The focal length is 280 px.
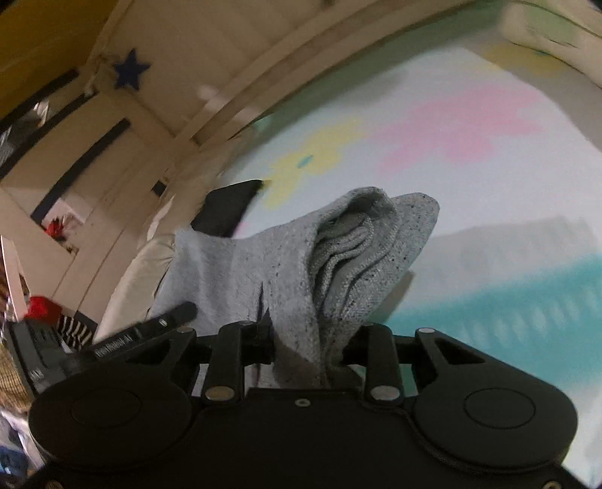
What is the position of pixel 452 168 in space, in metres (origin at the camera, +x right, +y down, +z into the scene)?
(0.184, -0.101, 0.297)

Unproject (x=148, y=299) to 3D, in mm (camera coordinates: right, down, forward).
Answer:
(-462, 147, 742)

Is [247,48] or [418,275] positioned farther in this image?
[247,48]

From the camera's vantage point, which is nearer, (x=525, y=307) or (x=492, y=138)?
(x=525, y=307)

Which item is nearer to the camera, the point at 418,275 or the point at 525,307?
the point at 525,307

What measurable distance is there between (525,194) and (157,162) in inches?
54.66

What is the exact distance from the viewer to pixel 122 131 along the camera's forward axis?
1.050 meters

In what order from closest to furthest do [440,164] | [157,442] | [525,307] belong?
[157,442], [525,307], [440,164]

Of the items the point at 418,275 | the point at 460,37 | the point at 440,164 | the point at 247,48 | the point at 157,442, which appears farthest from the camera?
the point at 247,48

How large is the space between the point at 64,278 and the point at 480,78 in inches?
52.35

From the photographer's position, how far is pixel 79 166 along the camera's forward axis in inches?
33.92

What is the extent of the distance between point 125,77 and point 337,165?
1286 mm

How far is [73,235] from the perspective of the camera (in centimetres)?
80.9

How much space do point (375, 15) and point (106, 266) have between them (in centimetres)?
135.9

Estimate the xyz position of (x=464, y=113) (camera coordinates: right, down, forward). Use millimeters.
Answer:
(248, -210, 336)

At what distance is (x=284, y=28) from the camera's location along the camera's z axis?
82.4 centimetres

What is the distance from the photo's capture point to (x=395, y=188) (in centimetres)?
34.7

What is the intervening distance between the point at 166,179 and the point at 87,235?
0.481 metres

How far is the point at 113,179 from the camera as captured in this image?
987 mm

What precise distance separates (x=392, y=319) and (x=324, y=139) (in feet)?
1.632

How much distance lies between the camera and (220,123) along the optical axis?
3.839ft

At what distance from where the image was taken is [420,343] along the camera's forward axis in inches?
3.26

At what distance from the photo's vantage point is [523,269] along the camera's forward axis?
17.6 cm
